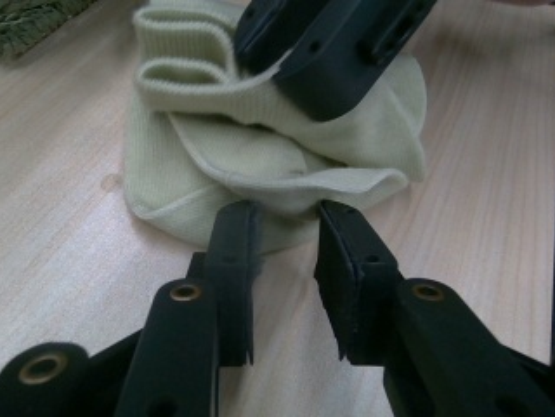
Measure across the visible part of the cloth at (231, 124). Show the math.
True span: about 7.8 cm
Edges: (130, 118), (416, 137)
Apparent span = sqrt((416 - 130)^2 + (137 - 118)^2) = 287 px
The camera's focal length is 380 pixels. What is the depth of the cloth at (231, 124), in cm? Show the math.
Distance from the camera = focal length * true span / apparent span = 380 * 7.8 / 287 = 10.3 cm
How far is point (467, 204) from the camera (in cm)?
14.5
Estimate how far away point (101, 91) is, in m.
0.13
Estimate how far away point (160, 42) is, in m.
0.09
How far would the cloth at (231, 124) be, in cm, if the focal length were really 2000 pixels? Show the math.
Distance from the camera = focal length * true span / apparent span = 2000 * 7.8 / 287 = 54.4 cm
